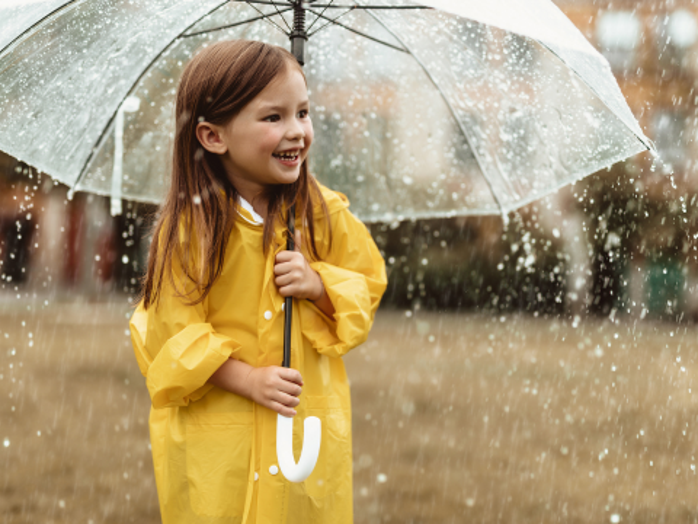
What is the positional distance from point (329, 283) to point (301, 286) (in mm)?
82

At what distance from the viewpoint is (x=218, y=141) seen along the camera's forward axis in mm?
2135

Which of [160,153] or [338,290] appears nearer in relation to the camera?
[338,290]

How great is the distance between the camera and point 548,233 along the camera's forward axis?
20219mm

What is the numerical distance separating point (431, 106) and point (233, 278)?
140cm

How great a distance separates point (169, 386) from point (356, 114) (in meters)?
1.69

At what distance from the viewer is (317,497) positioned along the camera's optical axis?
208cm

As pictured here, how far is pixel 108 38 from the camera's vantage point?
2.83 m

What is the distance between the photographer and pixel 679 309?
64.4 ft

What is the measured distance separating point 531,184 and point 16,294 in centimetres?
2366

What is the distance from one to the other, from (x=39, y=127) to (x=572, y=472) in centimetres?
363

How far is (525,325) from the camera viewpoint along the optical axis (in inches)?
642

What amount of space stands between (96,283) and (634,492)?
2606 centimetres

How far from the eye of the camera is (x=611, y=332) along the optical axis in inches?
640

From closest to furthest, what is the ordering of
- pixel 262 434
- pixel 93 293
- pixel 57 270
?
1. pixel 262 434
2. pixel 93 293
3. pixel 57 270

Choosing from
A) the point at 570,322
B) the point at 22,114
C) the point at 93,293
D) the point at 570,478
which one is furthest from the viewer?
the point at 93,293

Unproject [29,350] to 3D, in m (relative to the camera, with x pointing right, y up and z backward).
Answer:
(-3.98, -1.10, -10.48)

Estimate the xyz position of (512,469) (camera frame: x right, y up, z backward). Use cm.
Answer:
(98, -124, -501)

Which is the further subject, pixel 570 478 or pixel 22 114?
pixel 570 478

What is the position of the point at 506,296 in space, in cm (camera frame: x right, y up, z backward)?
(363, -79, -1931)

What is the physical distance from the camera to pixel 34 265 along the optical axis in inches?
1299

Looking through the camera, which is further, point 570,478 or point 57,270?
point 57,270

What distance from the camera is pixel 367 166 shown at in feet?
11.0
